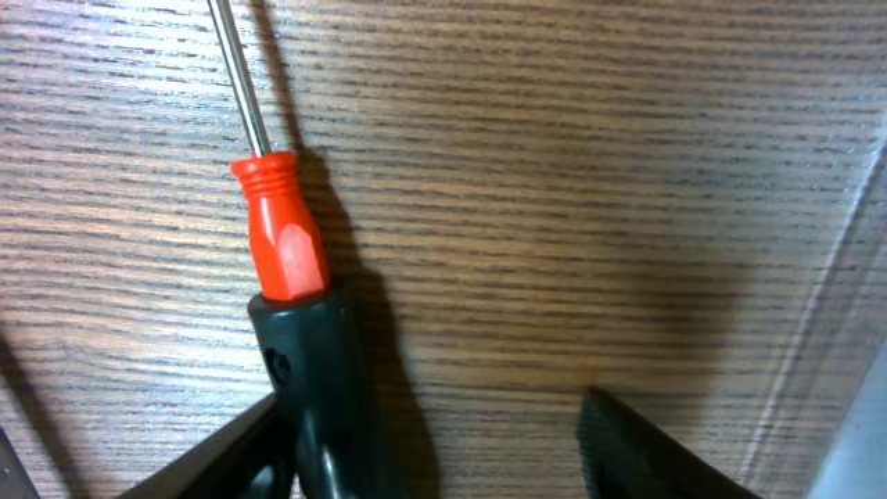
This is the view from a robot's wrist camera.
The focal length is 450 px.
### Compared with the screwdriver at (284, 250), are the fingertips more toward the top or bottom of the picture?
bottom

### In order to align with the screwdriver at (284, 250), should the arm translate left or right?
left

